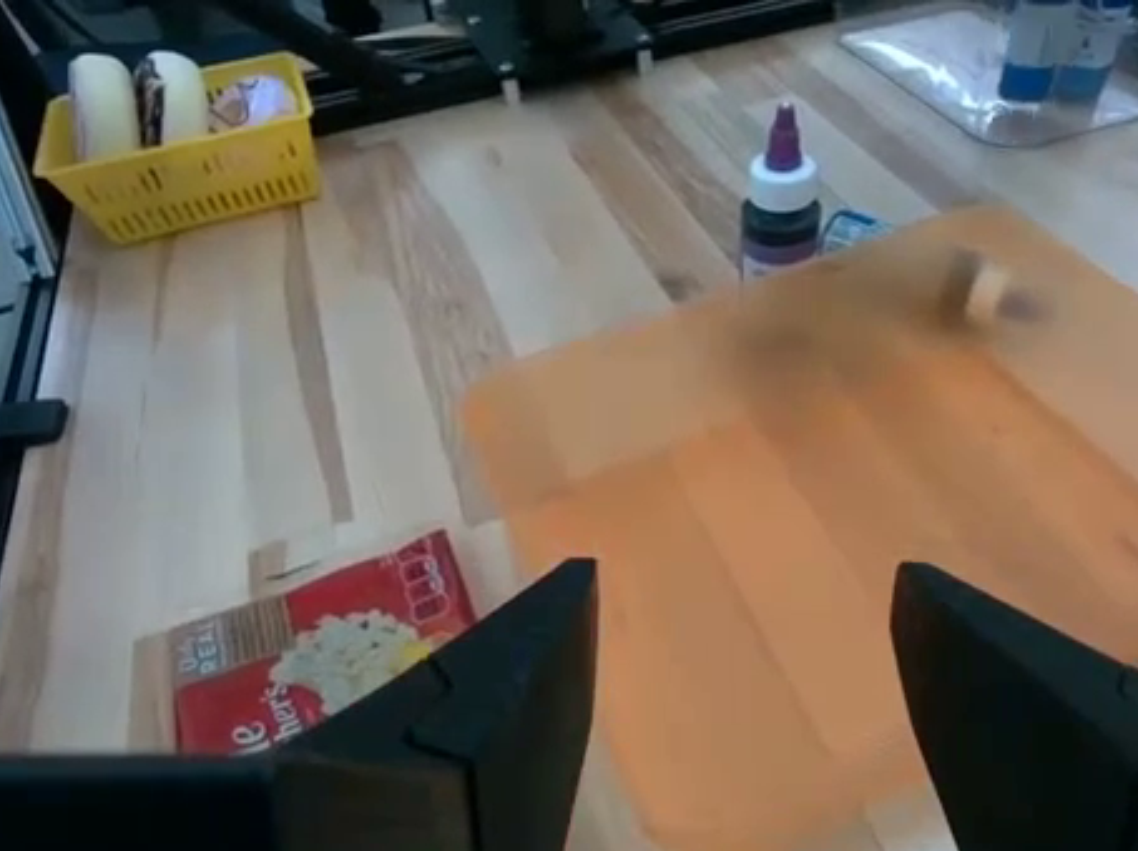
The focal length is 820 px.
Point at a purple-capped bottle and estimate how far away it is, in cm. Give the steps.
Location: (780, 204)
Endpoints: (781, 104), (781, 267)
Apparent size = 267 - 104 = 163 px
Real size ~ 6.6 cm
Distance from the camera = focal length * real size / apparent size = 820 * 6.6 / 163 = 33.2 cm
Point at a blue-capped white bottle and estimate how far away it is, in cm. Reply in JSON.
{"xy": [1086, 79], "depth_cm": 53.9}
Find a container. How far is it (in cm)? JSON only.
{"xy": [164, 189], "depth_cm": 48.6}
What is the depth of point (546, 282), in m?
0.45
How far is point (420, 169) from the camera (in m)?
0.55
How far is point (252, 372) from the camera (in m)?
0.41
